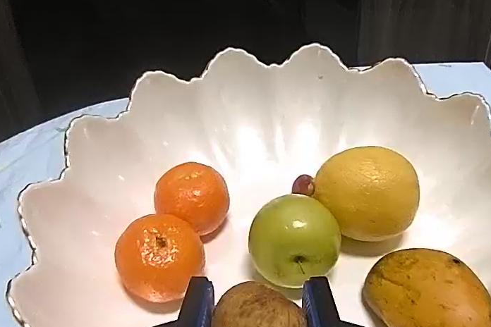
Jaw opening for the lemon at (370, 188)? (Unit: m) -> ~0.059 m.
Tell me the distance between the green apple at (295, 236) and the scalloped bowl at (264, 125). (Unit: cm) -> ~12.6 cm.
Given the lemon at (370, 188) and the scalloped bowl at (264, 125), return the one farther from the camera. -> The scalloped bowl.
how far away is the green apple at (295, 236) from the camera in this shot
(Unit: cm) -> ~20.8 cm.
